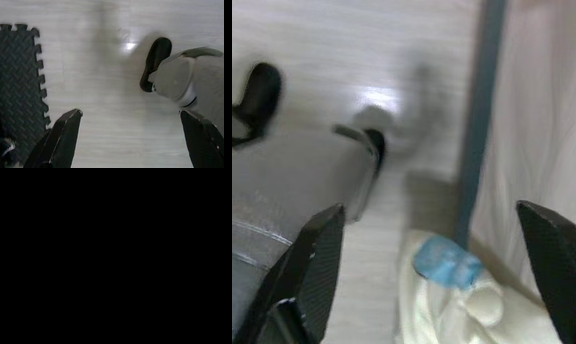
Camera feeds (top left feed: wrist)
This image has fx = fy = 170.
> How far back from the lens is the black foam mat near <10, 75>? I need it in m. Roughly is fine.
0.57
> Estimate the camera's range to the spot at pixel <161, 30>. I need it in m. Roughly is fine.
0.54
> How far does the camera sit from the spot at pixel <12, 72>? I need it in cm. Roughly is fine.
57
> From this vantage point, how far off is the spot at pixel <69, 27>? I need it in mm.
549
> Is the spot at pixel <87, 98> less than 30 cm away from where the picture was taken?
no
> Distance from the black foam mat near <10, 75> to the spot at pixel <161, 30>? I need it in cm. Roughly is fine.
51
